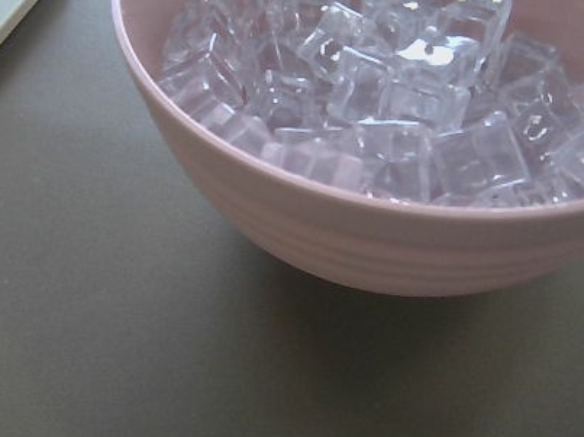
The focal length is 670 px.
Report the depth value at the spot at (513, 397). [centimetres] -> Approximately 23.3 cm.
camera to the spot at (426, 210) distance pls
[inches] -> Approximately 6.1 in.
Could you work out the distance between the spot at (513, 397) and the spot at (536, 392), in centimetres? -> Approximately 0.8 cm.
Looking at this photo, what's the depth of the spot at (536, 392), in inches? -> Approximately 9.2 in.
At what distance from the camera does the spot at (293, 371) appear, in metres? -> Approximately 0.236 m.
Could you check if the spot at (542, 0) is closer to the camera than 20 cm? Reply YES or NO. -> NO.
